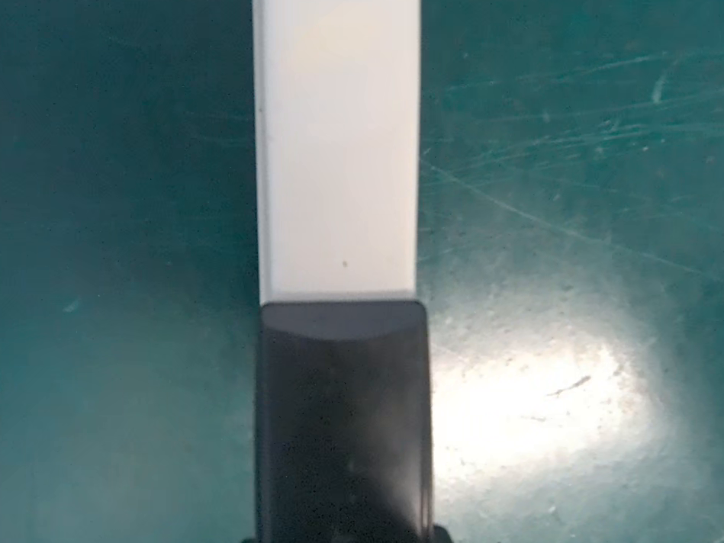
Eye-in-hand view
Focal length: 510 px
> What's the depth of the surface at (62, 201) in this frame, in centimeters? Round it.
12 cm.
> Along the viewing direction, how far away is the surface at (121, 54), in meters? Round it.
Its depth is about 0.11 m.
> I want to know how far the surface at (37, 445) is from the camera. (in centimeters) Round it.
It's roughly 14 cm from the lens.
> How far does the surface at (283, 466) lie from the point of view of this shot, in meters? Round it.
The surface at (283, 466) sits about 0.08 m away.
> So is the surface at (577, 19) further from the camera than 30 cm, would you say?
No.
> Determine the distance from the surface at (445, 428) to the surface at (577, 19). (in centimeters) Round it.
Estimated: 10 cm.
